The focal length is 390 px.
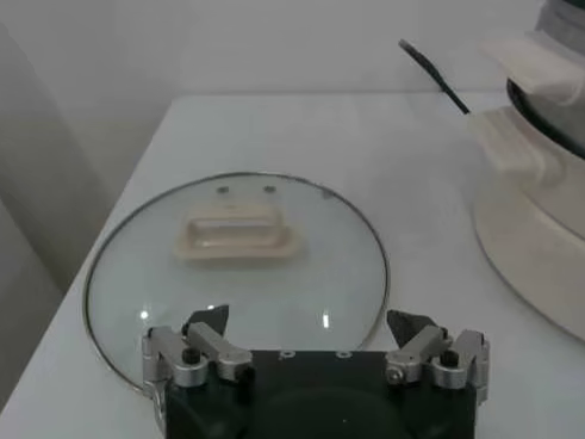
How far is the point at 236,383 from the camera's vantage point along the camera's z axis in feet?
0.470

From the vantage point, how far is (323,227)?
40.6 centimetres

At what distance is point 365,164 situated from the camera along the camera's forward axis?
49.6 cm

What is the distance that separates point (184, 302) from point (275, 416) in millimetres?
229

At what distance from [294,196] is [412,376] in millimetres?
308

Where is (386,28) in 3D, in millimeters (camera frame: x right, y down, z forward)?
(139, -282, 579)

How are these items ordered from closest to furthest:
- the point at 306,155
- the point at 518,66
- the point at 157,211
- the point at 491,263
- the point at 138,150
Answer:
the point at 518,66
the point at 491,263
the point at 157,211
the point at 306,155
the point at 138,150

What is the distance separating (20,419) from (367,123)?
50.7cm

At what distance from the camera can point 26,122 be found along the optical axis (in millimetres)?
674

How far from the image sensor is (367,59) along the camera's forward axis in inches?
23.95

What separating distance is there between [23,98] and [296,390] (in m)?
0.729

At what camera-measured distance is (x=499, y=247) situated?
1.152ft

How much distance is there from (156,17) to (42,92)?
24.4 centimetres

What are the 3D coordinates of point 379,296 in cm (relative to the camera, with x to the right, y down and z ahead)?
(7.6, 6.7, 34.3)

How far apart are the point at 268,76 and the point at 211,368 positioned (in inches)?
21.82

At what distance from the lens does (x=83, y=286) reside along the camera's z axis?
1.145ft

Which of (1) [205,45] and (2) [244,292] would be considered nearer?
(2) [244,292]

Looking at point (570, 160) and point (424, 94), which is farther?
point (424, 94)

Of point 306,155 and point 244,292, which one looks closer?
point 244,292

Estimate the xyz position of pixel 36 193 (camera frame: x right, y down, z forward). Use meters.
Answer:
(-0.515, -0.051, 0.775)

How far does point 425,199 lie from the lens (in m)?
0.443

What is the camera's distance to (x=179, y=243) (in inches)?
13.62

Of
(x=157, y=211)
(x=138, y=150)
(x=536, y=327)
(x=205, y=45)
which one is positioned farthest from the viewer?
(x=138, y=150)
